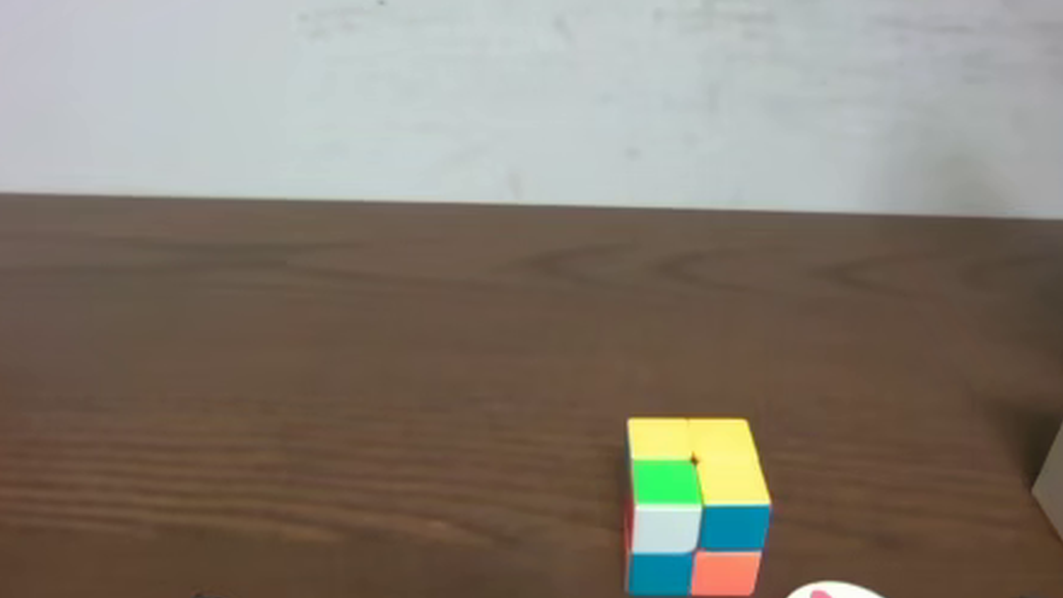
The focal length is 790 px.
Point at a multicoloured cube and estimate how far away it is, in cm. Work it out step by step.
Pixel: (700, 505)
Edges: (697, 420), (697, 594)
Apparent size = 594 - 420 = 174 px
Physical size ≈ 6.7 cm
Depth = focal length × physical size / apparent size = 790 × 6.7 / 174 = 30.4 cm
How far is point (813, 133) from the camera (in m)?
0.585
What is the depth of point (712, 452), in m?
0.301
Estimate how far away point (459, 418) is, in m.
0.396
